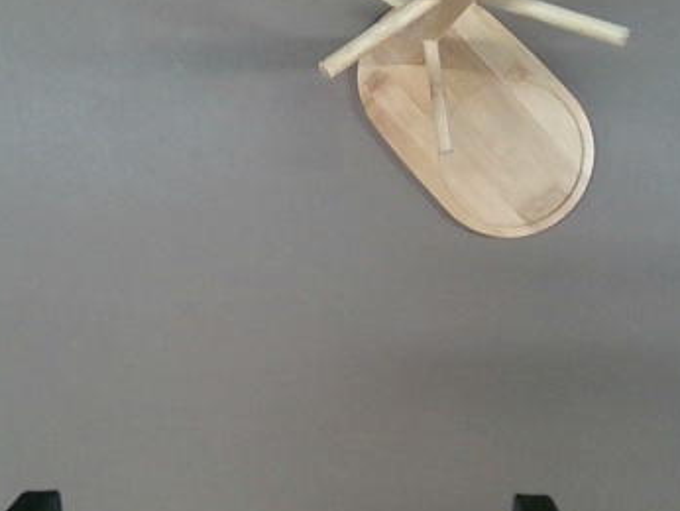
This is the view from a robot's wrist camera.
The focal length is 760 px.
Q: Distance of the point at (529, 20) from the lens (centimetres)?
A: Somewhere near 62.2 cm.
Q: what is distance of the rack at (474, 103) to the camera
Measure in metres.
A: The rack at (474, 103) sits about 0.618 m away.
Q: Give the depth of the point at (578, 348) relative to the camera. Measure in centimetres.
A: 65.0 cm from the camera.
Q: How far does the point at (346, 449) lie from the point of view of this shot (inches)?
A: I'd say 25.8 in.
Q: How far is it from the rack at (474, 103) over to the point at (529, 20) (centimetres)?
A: Roughly 8.3 cm in a straight line.
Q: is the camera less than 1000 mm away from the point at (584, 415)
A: Yes
